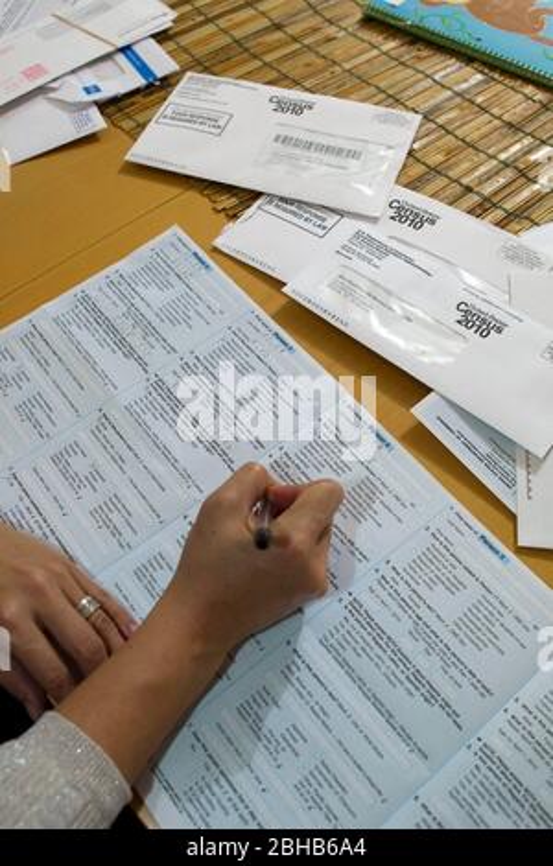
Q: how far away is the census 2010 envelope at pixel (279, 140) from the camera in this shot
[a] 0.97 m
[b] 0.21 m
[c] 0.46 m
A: a
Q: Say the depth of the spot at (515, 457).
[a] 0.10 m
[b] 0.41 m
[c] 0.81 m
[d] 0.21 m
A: c
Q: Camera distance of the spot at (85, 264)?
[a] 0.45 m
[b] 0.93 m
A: b
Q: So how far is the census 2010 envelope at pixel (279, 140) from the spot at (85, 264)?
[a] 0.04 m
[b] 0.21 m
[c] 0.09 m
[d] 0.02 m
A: b
